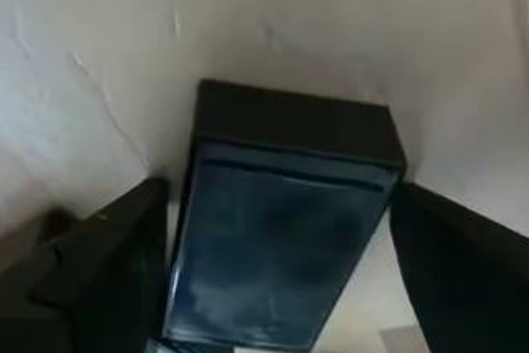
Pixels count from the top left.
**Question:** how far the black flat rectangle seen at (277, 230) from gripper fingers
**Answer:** Approximately 1.9cm.

